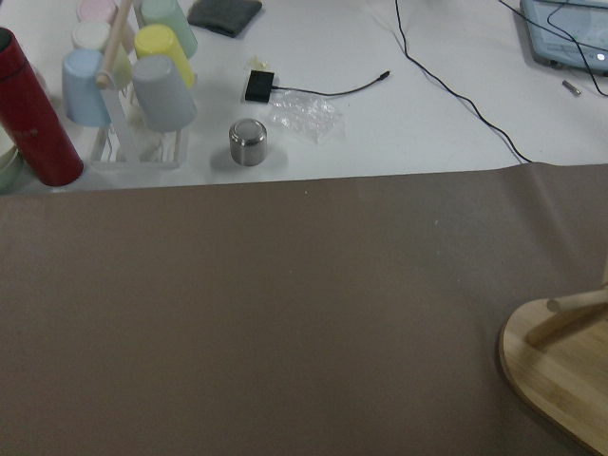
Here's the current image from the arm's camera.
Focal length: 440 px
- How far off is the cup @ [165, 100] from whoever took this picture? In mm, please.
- 563 millimeters
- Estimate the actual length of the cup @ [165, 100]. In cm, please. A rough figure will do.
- 10 centimeters
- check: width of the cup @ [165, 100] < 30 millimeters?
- no
